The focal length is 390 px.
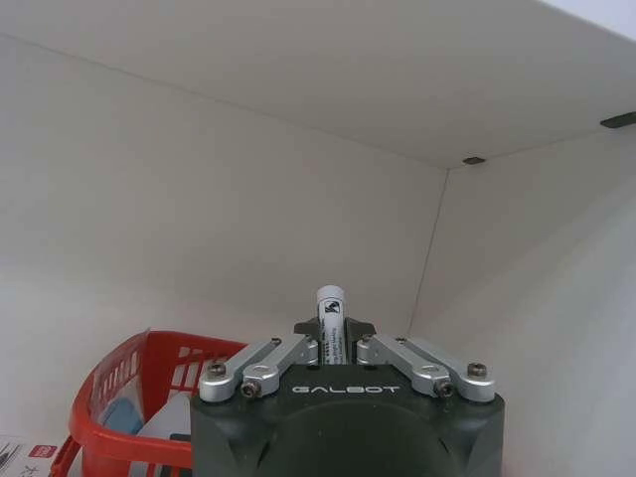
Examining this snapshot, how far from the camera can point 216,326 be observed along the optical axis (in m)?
0.384

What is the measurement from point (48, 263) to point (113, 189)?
8.9cm

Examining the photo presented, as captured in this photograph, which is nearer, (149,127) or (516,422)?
(516,422)

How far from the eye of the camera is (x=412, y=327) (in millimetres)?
418

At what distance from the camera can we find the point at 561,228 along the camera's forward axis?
26.4 cm

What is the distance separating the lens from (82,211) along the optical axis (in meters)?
0.353

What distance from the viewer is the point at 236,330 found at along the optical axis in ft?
1.271

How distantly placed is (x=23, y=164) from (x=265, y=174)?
0.698 feet

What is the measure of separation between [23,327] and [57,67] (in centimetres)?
23.4

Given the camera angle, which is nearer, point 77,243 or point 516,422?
point 516,422

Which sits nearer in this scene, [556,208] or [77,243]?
[556,208]

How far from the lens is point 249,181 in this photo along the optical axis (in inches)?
15.05

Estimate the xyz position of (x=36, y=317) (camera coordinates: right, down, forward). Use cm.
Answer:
(-25.1, 6.9, 35.0)

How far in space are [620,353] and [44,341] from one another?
1.434 feet

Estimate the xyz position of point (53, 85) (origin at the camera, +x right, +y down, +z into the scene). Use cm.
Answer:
(-22.9, -13.8, 34.0)

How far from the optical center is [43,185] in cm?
34.4

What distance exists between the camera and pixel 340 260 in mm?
404

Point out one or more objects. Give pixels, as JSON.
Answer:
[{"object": "white marker", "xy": [330, 318]}]
